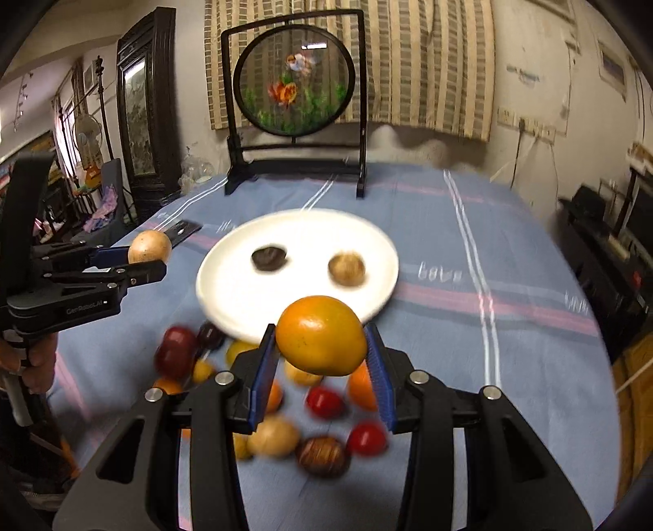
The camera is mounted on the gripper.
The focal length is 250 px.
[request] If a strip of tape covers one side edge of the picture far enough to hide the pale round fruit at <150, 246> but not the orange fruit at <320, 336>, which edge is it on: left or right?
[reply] left
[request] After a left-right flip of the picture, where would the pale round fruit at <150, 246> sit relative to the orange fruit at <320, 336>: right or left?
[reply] right
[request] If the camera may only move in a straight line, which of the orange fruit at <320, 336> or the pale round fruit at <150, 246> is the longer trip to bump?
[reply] the pale round fruit
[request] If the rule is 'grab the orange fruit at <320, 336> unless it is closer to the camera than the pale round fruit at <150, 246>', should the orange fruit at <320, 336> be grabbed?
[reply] no
